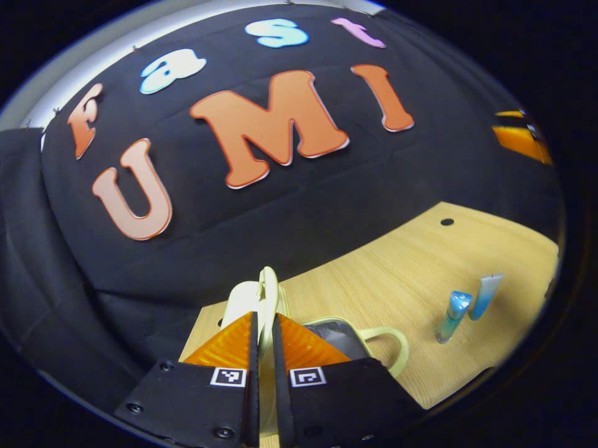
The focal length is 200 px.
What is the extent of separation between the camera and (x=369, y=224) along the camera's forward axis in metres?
0.71

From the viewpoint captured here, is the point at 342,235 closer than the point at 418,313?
No

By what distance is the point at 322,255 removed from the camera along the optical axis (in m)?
0.72

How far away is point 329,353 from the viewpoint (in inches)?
3.40

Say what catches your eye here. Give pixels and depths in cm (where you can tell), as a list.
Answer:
- pale yellow suitcase [344, 336]
- wooden table [425, 261]: 53.1 cm

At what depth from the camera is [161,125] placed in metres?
0.42

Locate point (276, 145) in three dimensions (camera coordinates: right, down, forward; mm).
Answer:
(-57, -257, 529)

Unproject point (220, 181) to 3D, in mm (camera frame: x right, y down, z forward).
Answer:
(-223, -143, 534)

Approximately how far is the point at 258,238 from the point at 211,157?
12.70 inches

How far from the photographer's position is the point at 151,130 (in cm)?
42.2

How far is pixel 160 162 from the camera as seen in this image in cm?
46.9

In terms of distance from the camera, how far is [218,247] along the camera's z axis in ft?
2.02

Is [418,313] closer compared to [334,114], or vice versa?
[418,313]

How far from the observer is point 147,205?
0.50 metres

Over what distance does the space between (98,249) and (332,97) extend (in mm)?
1093

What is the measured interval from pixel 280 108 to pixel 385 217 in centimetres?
55.7

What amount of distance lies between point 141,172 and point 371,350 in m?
0.82
